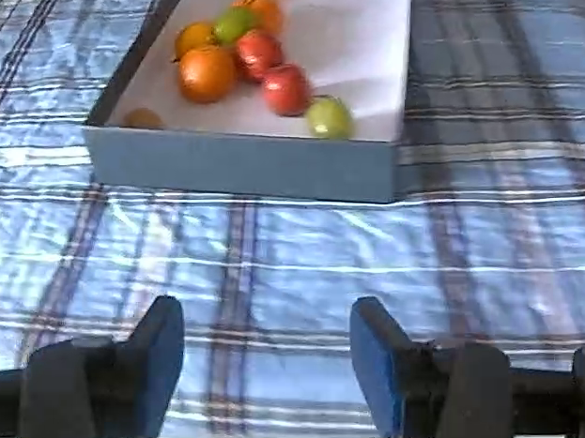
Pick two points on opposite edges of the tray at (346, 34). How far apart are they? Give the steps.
Actual span ≈ 18.3 cm
Edge pixels: (133, 44), (407, 65)
Span in the image = √((407 - 133)² + (65 - 44)²) = 275 px
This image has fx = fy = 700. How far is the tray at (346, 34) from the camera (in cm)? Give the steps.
Depth = focal length · actual span / span in the image = 700 · 18.3 / 275 = 46.6 cm
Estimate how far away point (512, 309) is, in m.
0.294
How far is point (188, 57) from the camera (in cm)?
43.9
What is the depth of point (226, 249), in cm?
34.3
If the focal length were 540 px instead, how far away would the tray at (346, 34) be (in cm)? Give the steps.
Depth = focal length · actual span / span in the image = 540 · 18.3 / 275 = 35.9 cm
